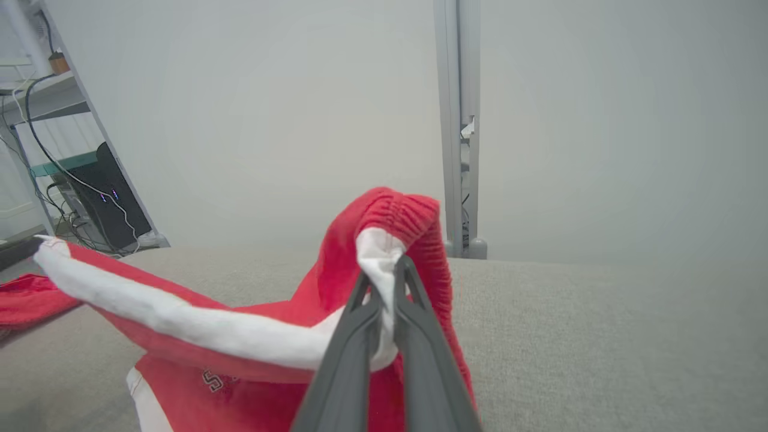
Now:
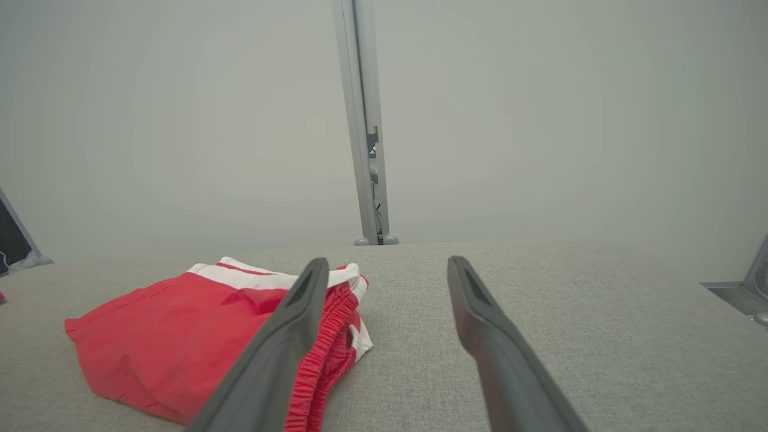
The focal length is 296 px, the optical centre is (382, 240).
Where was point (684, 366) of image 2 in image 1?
out of view
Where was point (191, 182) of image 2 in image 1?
[280, 171]
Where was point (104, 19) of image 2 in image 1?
[203, 12]
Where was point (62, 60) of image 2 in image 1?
[170, 55]
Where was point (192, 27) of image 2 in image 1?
[282, 13]
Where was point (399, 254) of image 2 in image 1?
[497, 276]
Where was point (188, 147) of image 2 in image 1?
[278, 138]
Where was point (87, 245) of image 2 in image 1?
[195, 225]
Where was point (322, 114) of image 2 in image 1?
[411, 100]
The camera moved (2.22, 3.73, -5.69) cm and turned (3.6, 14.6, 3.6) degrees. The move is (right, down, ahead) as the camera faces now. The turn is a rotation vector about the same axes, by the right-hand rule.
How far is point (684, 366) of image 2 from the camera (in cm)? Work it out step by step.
Same point in image 1: out of view, so can't triangulate
Estimated depth ≈ 20.8 cm
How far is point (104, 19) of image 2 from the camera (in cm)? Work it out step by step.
Same point in image 1: (203, 12)
Lens distortion: too large to triangulate
Estimated depth ≈ 56.6 cm
